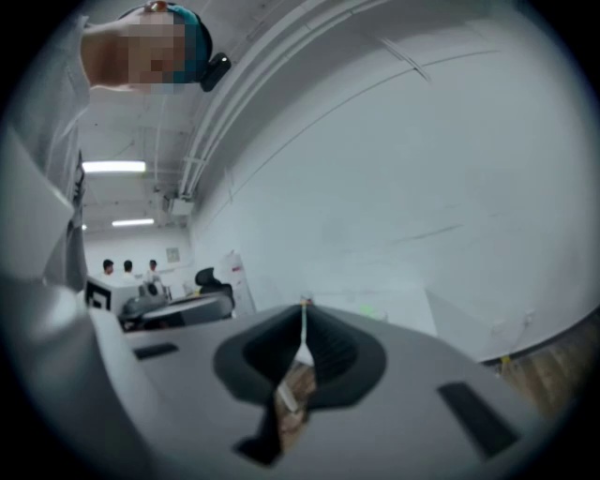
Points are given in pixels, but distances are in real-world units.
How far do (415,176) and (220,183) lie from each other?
106.17 inches

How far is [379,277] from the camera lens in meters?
0.803

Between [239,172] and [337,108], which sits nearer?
[337,108]

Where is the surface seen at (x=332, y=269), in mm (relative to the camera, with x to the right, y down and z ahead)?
(224, 246, 1011)

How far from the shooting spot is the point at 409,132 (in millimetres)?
585

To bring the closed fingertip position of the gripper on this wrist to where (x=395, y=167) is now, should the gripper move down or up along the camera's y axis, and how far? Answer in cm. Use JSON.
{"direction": "up", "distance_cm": 44.8}

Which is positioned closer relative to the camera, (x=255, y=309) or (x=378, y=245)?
(x=378, y=245)

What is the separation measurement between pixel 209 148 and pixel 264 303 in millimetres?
2283

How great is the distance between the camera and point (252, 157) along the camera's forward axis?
5.068 ft

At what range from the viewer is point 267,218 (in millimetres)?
1437

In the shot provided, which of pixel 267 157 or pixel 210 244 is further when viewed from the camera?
pixel 210 244

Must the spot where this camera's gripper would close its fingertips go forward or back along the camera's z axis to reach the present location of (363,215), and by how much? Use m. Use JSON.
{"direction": "forward", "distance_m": 0.731}

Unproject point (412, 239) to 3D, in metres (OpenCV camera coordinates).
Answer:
(0.615, 0.019, 0.666)

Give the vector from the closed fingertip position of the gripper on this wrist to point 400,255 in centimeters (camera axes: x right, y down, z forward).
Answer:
(57.5, 5.9, 60.8)

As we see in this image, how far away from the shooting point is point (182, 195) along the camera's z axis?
8.434 ft

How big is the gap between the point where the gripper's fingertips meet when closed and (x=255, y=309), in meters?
2.096

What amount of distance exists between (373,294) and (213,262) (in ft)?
10.652

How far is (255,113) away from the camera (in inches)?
58.41

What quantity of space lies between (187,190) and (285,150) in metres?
2.690

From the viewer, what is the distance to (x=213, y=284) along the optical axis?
1.208 metres

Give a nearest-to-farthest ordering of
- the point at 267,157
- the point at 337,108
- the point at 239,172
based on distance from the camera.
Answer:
the point at 337,108 → the point at 267,157 → the point at 239,172

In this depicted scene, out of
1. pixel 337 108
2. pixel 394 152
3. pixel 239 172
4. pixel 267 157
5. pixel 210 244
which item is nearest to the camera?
pixel 394 152

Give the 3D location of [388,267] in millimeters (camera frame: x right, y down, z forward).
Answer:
(521, 190, 763)

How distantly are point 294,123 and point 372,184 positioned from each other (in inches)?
36.59

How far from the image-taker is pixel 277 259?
1.400 metres

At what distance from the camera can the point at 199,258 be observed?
155.57 inches

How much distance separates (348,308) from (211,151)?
93.19 inches
